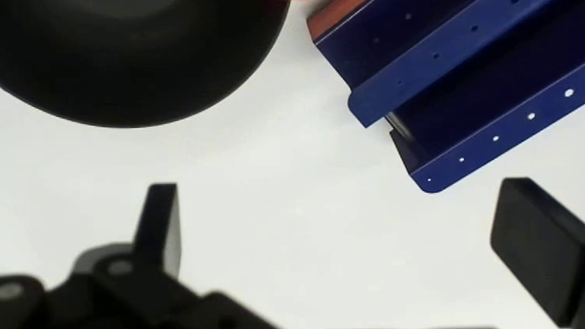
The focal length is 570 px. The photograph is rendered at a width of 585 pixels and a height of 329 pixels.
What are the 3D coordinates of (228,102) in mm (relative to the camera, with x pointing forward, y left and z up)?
(412, 46, 45)

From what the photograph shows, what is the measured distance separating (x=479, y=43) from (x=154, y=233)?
0.269 metres

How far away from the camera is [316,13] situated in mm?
389

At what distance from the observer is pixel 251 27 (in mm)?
339

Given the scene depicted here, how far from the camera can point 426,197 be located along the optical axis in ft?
1.561

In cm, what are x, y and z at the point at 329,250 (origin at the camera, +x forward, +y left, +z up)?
(49.7, -3.1, -7.5)

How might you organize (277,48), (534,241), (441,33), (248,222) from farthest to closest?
(248,222) > (277,48) > (441,33) > (534,241)

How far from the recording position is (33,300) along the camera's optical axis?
9.7 centimetres

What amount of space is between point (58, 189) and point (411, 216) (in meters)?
0.284

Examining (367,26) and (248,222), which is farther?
(248,222)

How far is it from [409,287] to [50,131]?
33.7 centimetres

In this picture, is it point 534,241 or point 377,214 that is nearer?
point 534,241

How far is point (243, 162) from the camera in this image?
440 mm

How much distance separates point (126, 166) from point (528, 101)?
27.9cm

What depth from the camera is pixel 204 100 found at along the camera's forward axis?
0.345 metres

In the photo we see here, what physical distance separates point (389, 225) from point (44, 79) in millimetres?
293

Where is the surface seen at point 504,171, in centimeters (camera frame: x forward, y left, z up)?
(47.1, -17.0, -0.6)

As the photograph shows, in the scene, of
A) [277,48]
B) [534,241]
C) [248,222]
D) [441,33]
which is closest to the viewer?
[534,241]

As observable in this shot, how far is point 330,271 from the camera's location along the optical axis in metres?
0.511

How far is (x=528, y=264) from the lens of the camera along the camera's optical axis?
0.474ft

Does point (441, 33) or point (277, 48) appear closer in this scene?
point (441, 33)

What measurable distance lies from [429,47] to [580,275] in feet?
0.759

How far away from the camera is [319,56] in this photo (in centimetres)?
40.2
